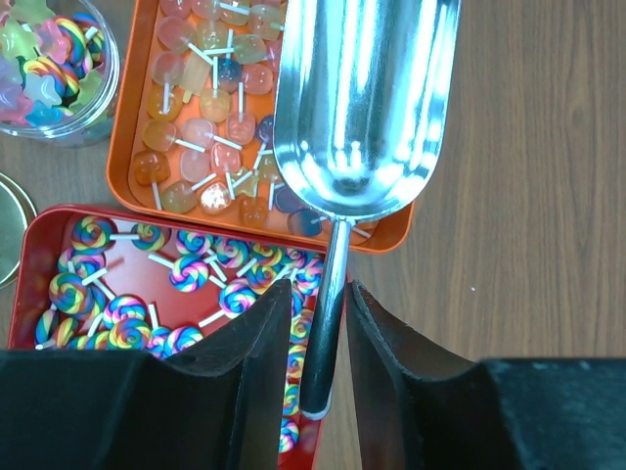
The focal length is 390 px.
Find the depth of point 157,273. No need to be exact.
26cm
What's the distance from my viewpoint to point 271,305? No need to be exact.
11cm
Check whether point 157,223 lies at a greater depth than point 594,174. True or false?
False
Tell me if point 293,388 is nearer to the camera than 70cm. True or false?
True
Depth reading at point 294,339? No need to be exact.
29cm
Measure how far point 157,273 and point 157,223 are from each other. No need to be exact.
7cm
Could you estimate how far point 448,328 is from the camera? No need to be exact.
33cm
